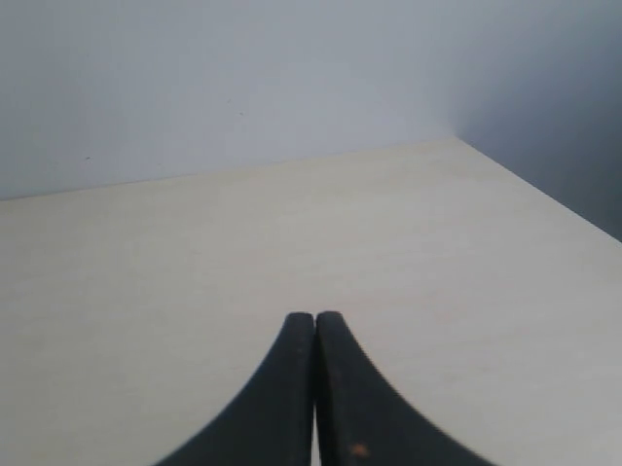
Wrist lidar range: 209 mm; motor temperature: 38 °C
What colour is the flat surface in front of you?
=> Pale beige
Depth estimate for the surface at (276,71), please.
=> Approximately 61 cm.
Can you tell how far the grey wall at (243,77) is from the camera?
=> Approximately 60 cm.
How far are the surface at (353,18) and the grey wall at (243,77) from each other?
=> Approximately 16 cm.
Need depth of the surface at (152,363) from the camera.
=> Approximately 37 cm.
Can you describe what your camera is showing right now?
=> A bare, pale beige flat surface bordered by plain greyish walls, with the dark tips of my gripper at the bottom of the view.
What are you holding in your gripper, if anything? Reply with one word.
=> Nothing
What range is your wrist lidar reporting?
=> My wrist lidar is reporting a range of 209 mm.
